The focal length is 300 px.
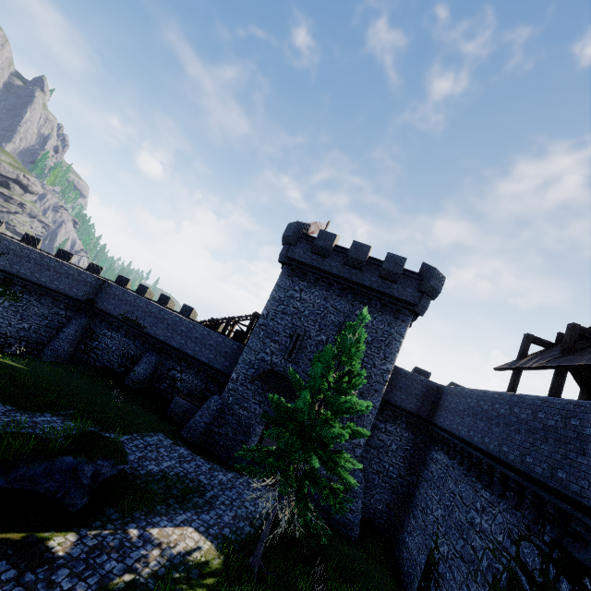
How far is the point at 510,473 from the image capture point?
34.0ft

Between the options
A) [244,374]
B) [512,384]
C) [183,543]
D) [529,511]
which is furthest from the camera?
[244,374]

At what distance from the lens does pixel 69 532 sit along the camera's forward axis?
9.20 metres

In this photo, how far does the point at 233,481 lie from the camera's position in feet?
55.2

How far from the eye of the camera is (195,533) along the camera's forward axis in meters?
11.6

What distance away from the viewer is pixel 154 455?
51.3ft

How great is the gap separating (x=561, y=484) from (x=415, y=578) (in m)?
11.3

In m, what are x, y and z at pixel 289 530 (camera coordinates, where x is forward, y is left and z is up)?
(13.57, 0.28, -10.79)

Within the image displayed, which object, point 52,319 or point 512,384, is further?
point 52,319

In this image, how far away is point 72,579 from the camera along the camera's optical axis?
787 centimetres

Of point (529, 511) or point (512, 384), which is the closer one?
point (529, 511)

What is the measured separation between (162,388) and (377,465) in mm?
18001

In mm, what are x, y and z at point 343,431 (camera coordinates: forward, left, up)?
(10125, -1629, -4667)

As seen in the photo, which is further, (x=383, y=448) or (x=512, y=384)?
(x=383, y=448)

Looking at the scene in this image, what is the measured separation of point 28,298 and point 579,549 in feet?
118

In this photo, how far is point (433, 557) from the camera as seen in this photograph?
546 inches

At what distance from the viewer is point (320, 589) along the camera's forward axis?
11812mm

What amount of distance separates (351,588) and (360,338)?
10750 millimetres

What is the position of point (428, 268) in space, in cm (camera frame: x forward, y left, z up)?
(1995, -895, 184)

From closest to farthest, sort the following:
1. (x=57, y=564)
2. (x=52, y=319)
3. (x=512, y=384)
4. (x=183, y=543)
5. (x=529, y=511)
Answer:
(x=57, y=564)
(x=529, y=511)
(x=183, y=543)
(x=512, y=384)
(x=52, y=319)

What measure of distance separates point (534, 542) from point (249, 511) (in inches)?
454

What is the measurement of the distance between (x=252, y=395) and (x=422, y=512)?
12.1 metres

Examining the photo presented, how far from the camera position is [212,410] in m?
20.0
